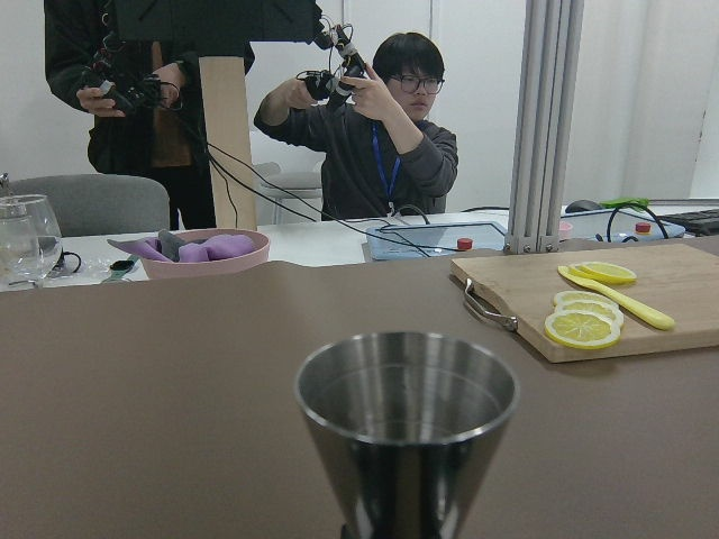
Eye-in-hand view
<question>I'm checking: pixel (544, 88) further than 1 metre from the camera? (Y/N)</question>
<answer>N.</answer>
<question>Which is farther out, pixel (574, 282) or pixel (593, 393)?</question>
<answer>Pixel (574, 282).</answer>
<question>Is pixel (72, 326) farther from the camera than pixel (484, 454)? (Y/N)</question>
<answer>Y.</answer>
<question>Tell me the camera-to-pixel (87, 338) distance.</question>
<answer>About 0.483 metres.</answer>
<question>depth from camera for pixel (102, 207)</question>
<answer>About 1.271 metres.</answer>
